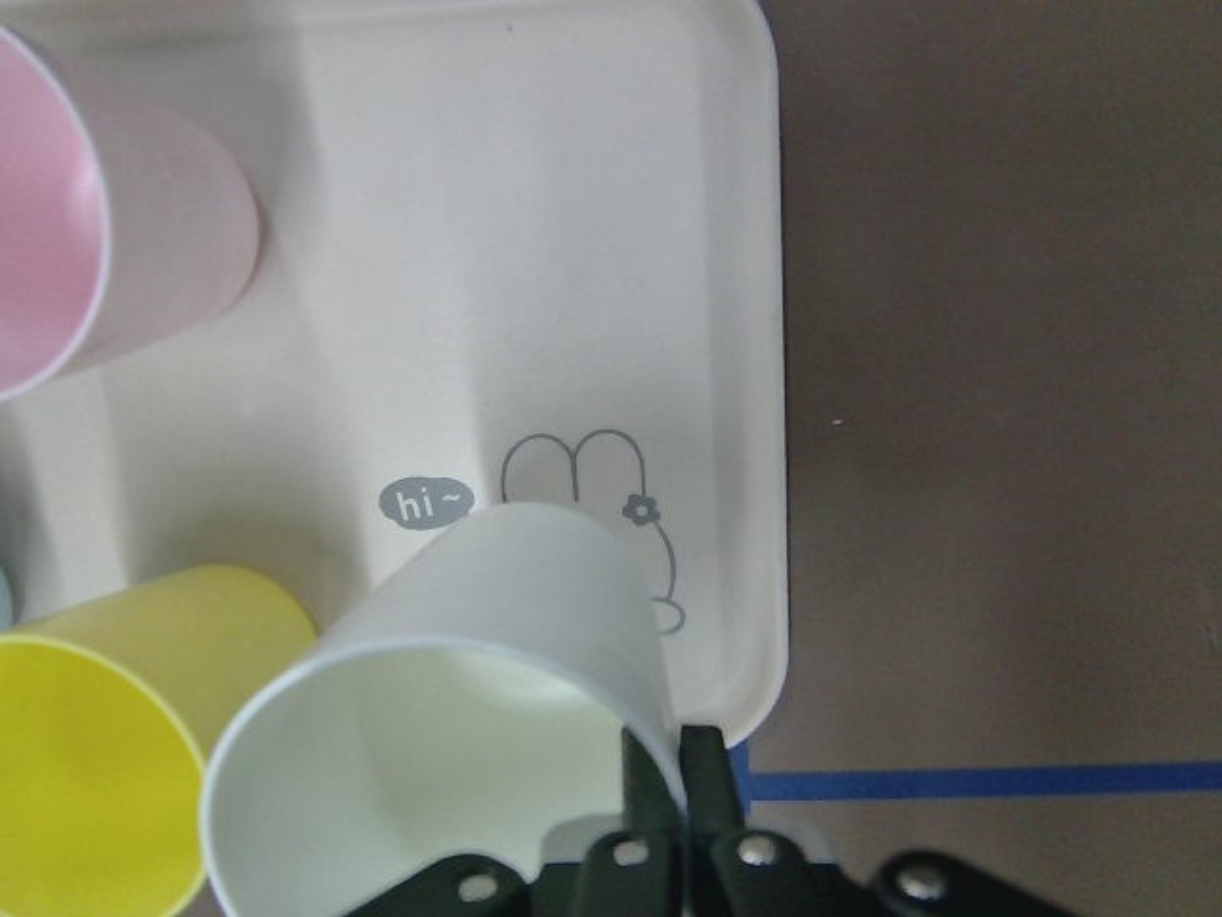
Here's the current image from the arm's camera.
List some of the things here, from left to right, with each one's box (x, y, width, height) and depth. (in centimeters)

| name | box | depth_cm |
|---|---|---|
| yellow cup | [0, 565, 315, 352] | 24.0 |
| white tray | [0, 0, 787, 741] | 24.2 |
| pink cup | [0, 29, 258, 372] | 17.0 |
| blue tape | [743, 760, 479, 42] | 26.5 |

